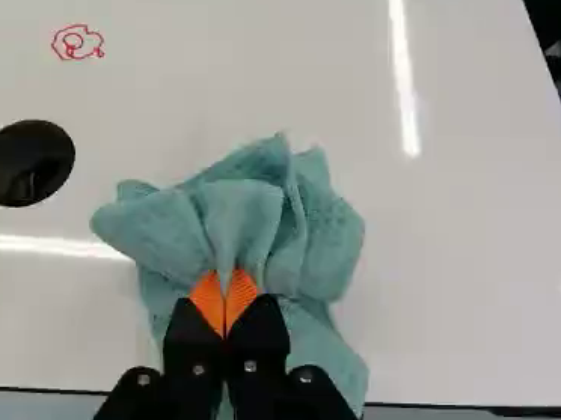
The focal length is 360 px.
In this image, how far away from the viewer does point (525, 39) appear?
42.4 cm

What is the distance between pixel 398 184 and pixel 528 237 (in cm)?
11.1

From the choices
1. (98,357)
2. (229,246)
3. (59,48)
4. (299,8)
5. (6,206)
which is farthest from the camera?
(299,8)

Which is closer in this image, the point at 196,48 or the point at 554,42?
the point at 196,48

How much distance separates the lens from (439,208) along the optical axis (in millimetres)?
329

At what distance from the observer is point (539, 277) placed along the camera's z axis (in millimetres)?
317

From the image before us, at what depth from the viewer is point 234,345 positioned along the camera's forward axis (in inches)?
5.19

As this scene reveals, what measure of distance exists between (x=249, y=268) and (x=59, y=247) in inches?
7.21

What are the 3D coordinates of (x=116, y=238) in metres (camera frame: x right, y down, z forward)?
(-0.087, 0.015, 0.182)

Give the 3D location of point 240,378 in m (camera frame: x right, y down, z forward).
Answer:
(-0.014, 0.058, 0.121)

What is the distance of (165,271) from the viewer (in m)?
0.188

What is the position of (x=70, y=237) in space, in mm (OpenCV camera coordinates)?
(-173, 22, 274)

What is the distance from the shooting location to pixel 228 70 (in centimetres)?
36.1

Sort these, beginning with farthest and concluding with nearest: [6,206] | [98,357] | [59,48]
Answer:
[59,48], [6,206], [98,357]

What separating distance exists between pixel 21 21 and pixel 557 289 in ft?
1.843

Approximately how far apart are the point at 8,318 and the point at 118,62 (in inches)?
10.22

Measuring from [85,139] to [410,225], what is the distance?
0.296 metres

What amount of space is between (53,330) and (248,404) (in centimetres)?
21.0

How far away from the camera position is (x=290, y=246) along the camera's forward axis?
18.9 cm

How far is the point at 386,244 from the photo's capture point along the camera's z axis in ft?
1.016

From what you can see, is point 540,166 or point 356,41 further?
point 356,41

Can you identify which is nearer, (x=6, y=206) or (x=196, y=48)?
(x=6, y=206)

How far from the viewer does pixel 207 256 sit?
0.181 metres
